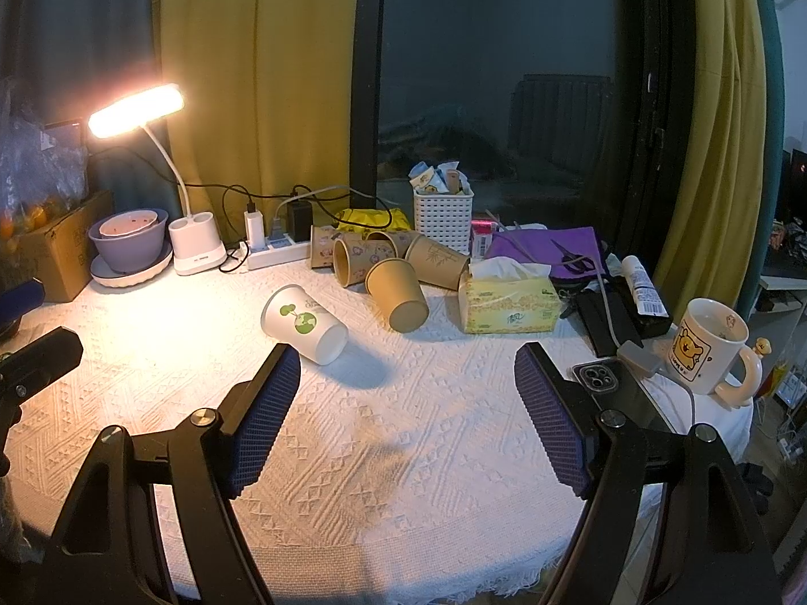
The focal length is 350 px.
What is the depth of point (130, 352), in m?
0.332
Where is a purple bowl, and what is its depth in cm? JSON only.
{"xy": [127, 253], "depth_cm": 44.9}
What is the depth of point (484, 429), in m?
0.292
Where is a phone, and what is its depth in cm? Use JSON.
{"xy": [606, 379], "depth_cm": 32.3}
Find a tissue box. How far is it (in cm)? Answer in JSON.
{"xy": [526, 305], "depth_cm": 40.7}
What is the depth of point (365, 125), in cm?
63.1
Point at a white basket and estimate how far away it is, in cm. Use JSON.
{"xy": [441, 215], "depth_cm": 59.6}
